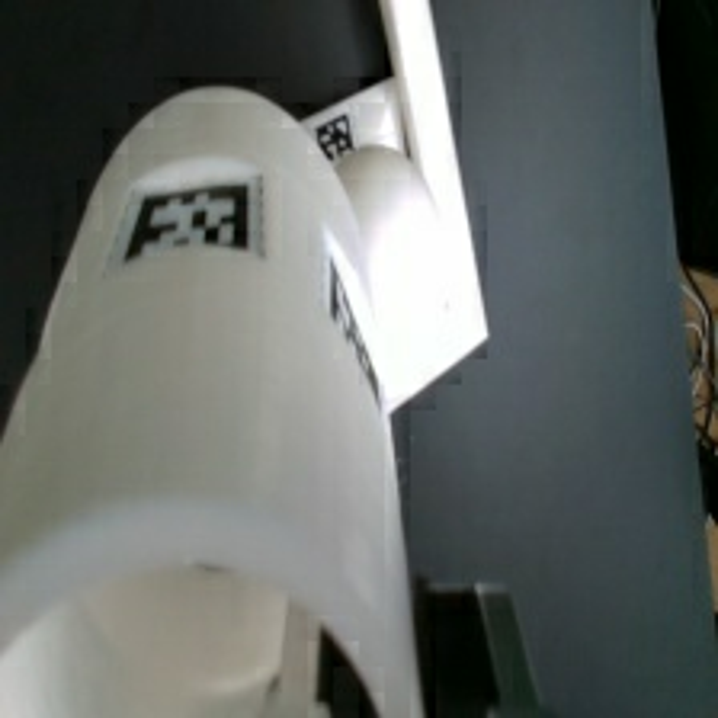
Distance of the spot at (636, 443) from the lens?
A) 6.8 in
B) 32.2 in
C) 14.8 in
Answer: C) 14.8 in
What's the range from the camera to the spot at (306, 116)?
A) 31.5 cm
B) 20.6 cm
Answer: A) 31.5 cm
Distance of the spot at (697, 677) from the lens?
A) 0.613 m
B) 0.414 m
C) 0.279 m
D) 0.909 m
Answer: B) 0.414 m
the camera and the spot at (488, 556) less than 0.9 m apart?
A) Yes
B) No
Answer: A) Yes
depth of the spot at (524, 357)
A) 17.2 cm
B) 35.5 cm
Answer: B) 35.5 cm
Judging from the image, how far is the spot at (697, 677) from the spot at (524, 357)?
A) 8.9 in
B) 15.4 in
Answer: A) 8.9 in
